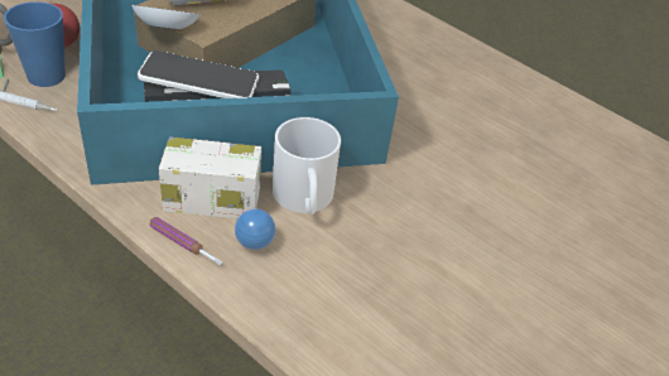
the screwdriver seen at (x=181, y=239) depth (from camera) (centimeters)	88.6
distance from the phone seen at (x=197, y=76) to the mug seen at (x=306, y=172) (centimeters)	22.0
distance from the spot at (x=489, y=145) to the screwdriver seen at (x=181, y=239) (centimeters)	48.7
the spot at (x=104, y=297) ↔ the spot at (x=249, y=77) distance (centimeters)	113.1
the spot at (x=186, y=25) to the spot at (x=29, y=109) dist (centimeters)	25.0
